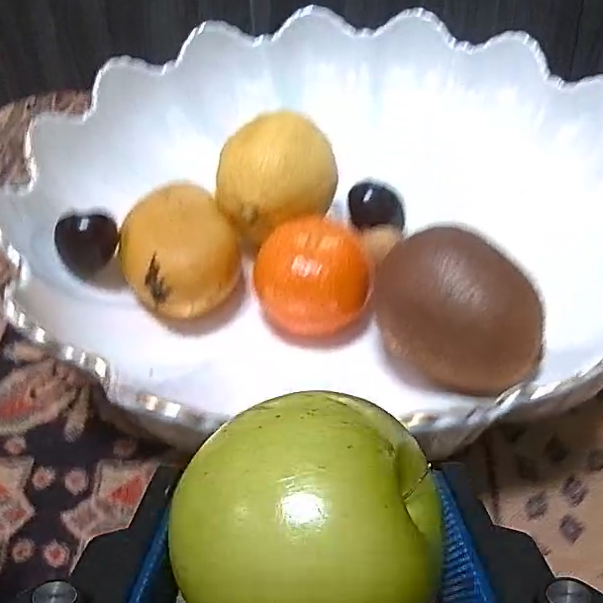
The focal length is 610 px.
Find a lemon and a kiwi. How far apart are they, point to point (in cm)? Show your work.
Lemon: pixel (274, 170), depth ~ 24.1 cm
Kiwi: pixel (455, 309), depth ~ 18.8 cm
Offset in the image plane ~ 8.2 cm
Depth offset = 24.1 - 18.8 = 5.3 cm
Distance = sqrt(offset in the image plane**2 + depth offset**2) = sqrt(8.2**2 + 5.3**2) = 9.8 cm
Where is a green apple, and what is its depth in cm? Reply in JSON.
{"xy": [307, 514], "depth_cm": 8.3}
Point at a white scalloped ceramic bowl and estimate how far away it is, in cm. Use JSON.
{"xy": [488, 144], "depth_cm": 30.2}
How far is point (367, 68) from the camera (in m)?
0.331
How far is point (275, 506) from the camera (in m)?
0.084
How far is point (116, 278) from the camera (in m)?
0.246
